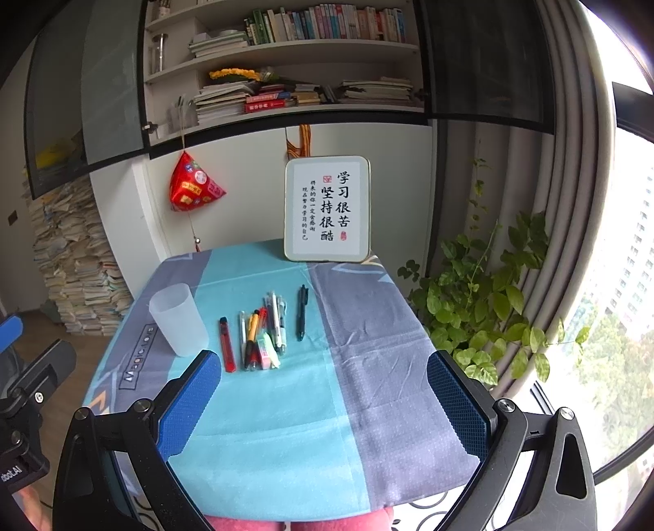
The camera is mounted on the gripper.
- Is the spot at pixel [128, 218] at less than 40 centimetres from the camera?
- no
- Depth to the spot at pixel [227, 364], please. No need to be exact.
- about 33 centimetres
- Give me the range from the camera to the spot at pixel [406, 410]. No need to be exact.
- about 26 centimetres
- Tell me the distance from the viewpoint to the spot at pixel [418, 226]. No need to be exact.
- about 94 centimetres
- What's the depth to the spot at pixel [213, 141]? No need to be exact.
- about 67 centimetres
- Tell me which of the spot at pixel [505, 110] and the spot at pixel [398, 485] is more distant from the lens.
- the spot at pixel [505, 110]
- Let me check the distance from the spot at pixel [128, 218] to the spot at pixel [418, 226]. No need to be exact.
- about 112 centimetres
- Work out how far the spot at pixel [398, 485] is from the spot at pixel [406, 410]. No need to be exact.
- about 9 centimetres
